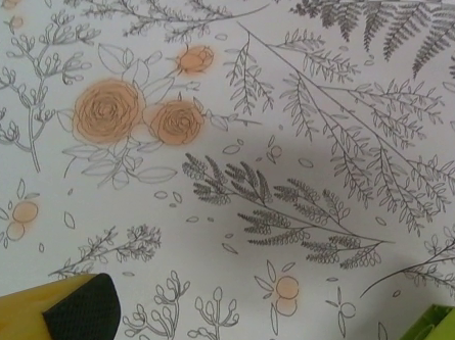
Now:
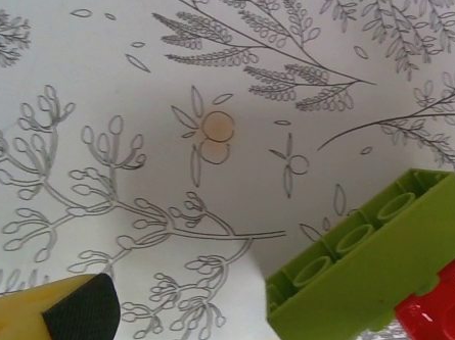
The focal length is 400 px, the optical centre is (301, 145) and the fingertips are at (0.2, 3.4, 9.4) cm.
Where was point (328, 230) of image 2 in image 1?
out of view
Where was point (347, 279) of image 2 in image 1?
out of view
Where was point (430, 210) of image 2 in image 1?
[445, 337]
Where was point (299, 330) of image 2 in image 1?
out of view
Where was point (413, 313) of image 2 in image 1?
out of view
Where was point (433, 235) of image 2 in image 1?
out of view
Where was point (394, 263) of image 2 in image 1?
out of view
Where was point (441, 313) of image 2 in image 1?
out of view
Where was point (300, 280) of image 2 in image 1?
out of view
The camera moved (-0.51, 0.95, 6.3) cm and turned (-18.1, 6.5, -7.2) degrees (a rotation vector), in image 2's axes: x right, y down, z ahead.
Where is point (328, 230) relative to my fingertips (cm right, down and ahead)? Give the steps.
Match in image 1: out of view, so can't triangulate
Depth by eye ≈ 13.5 cm
Right of the camera = (x - centre x) * depth / focal length = (328 - 301) * 13.5 / 400 = 0.9 cm
Down from the camera = (y - centre y) * depth / focal length = (230 - 145) * 13.5 / 400 = 2.9 cm
From the fingertips = (right, down, depth) - fingertips = (0.9, 2.9, 13.5) - (0.2, 3.4, 9.4) = (0.7, -0.5, 4.1) cm
Between the fingers? no
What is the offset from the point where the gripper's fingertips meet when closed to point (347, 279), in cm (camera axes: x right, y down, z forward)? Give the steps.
Match in image 1: out of view, so can't triangulate
Depth by eye ≈ 10.5 cm
Right of the camera = (x - centre x) * depth / focal length = (347 - 301) * 10.5 / 400 = 1.2 cm
Down from the camera = (y - centre y) * depth / focal length = (279 - 145) * 10.5 / 400 = 3.5 cm
From the fingertips = (right, down, depth) - fingertips = (1.2, 3.5, 10.5) - (0.2, 3.4, 9.4) = (1.0, 0.1, 1.1) cm
Between the fingers? maybe
